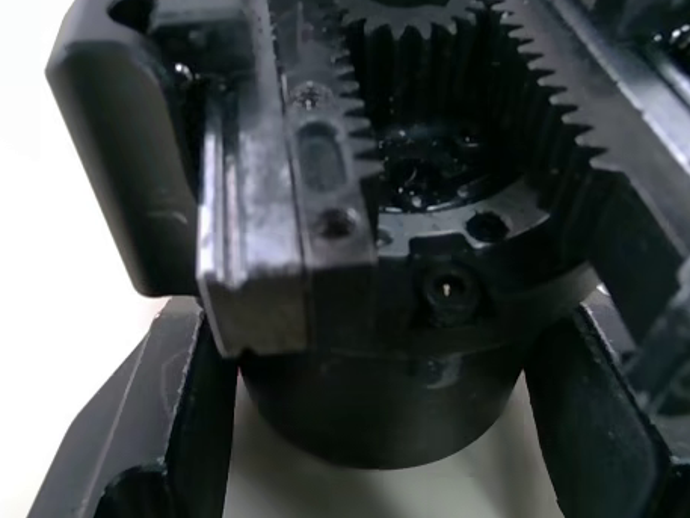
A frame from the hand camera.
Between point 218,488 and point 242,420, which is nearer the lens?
Point 218,488.
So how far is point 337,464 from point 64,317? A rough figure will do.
58 millimetres.
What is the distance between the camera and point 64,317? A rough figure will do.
108 millimetres.
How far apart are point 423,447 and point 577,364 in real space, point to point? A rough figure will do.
25 millimetres.
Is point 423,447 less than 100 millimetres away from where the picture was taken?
Yep.
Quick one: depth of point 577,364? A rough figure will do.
71 millimetres.
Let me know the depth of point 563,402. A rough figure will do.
75 millimetres.
